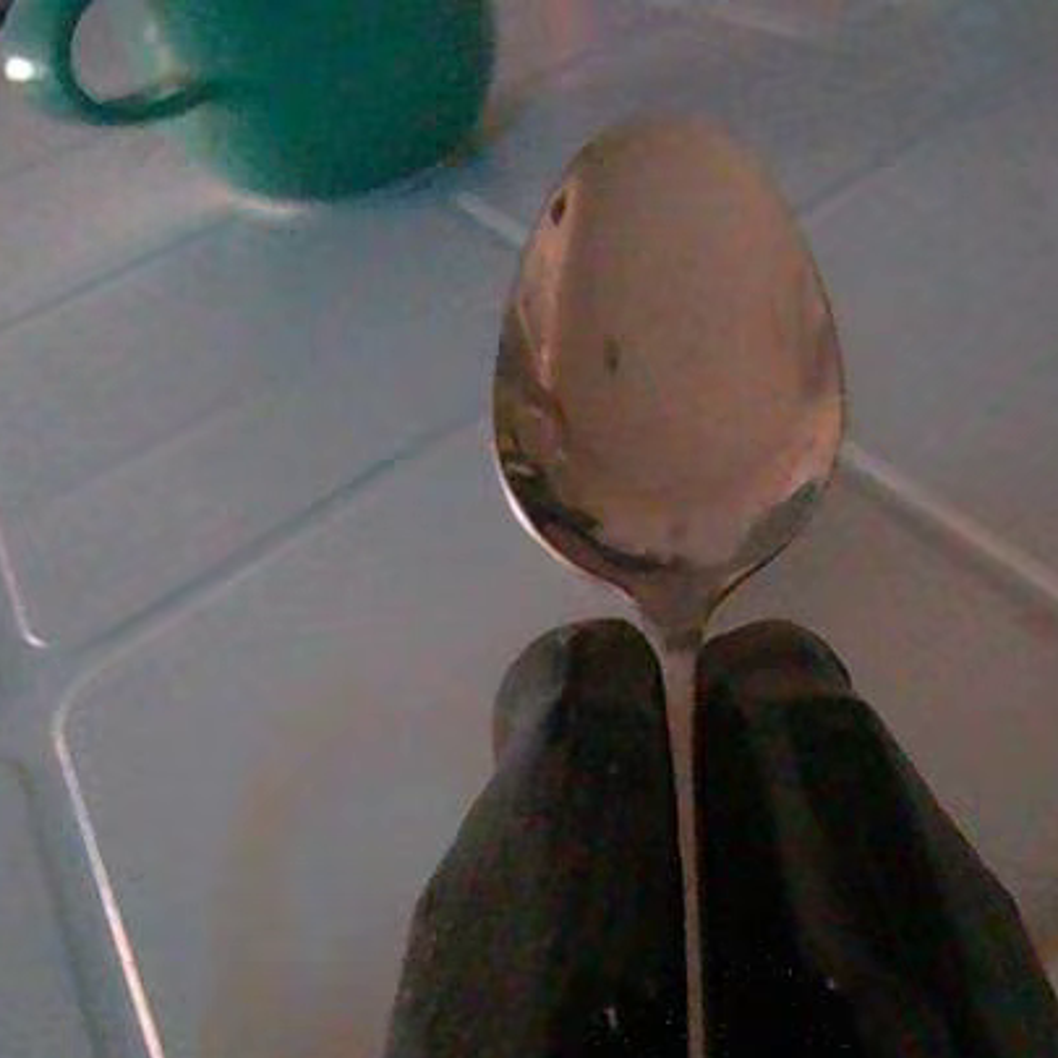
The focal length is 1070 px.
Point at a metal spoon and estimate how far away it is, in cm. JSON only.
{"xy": [672, 367], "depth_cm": 11.7}
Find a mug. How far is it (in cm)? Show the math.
Location: (314, 87)
Edges: (35, 101), (484, 101)
Size in the image = 484 - 35 = 449 px
Actual size: about 8.7 cm
Distance = focal length * actual size / size in the image = 1070 * 8.7 / 449 = 20.7 cm
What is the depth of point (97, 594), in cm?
15.0
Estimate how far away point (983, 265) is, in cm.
17.3
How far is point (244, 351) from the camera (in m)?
0.192
